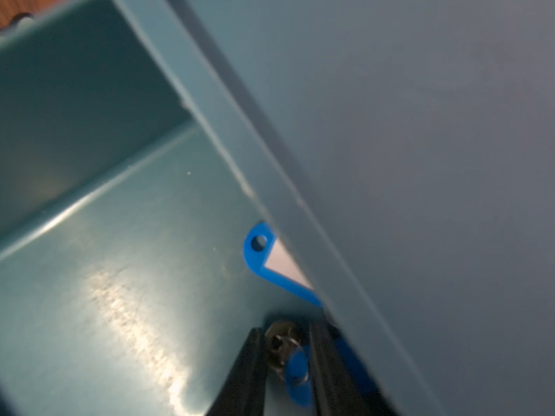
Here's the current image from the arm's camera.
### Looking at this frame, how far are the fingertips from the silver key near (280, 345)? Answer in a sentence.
The silver key near (280, 345) lies roughly 0.2 centimeters from the fingertips.

